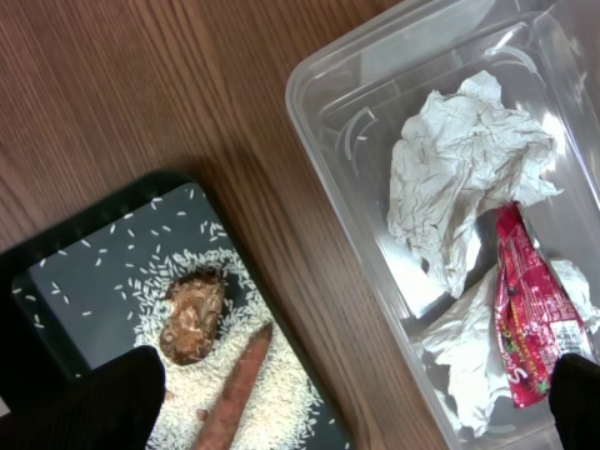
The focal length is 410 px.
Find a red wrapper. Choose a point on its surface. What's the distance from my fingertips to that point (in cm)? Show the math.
Where the fingertips would meet: pixel (354, 369), depth: about 9.5 cm
Red wrapper: pixel (541, 333), depth: about 27.2 cm
Ahead = object depth - fingertip depth = 27.2 - 9.5 = 17.7 cm
Right of the fingertips: about 12.4 cm
Down from the fingertips: about 3.8 cm
Distance = sqrt(ahead^2 + right^2 + down^2) = sqrt(17.7^2 + 12.4^2 + 3.8^2) = 21.9 cm
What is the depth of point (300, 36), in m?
0.28
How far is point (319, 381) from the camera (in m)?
0.32
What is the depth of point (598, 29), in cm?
24.3
